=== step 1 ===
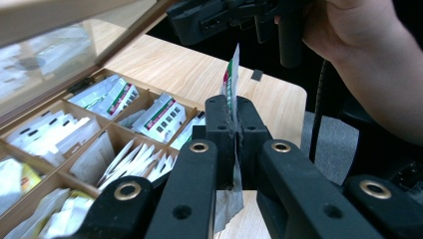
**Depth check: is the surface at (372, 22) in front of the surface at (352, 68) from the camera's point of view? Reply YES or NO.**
YES.

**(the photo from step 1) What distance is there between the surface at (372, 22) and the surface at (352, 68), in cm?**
5.7

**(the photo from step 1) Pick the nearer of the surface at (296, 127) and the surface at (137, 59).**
surface at (296, 127)

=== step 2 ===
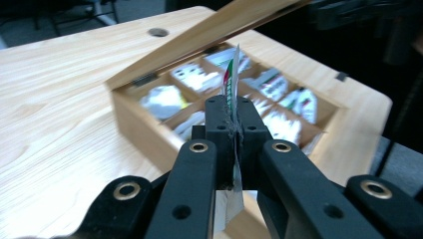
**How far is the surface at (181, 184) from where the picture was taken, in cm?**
6.0

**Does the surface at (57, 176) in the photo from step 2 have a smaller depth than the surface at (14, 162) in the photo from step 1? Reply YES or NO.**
NO.

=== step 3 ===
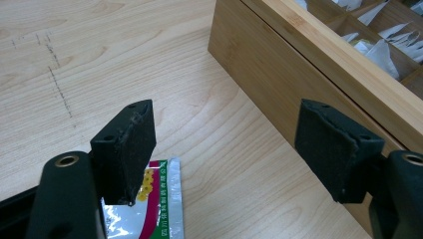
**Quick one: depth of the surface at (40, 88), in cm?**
18.7

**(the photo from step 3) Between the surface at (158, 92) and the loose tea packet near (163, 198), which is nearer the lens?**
loose tea packet near (163, 198)

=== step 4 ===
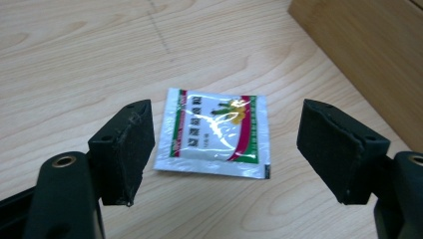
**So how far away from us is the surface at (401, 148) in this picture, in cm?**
17.8

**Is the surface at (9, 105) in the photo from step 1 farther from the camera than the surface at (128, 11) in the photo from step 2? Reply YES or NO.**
NO.

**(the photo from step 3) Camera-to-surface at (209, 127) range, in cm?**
19.1

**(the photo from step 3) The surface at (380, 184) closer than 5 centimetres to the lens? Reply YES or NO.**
NO.

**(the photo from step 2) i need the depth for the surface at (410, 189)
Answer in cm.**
105.8

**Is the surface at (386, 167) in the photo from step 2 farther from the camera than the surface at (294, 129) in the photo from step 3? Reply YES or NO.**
YES.

